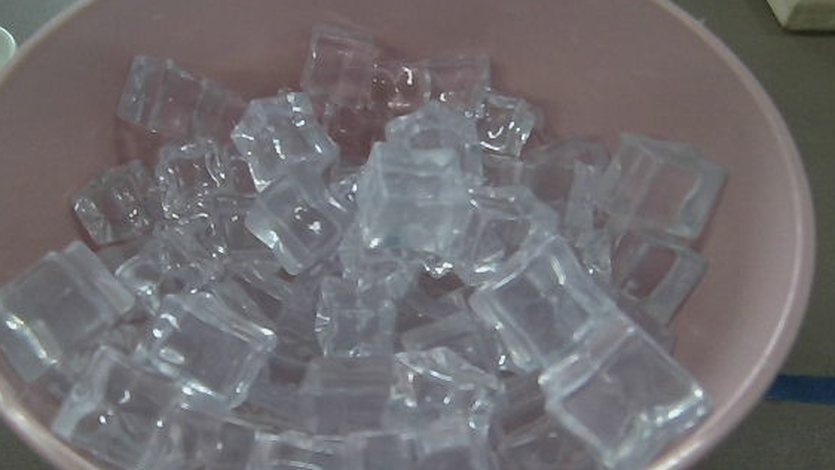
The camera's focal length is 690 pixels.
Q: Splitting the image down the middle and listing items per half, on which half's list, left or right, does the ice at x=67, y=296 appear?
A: left
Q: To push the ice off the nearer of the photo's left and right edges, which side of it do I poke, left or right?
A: right
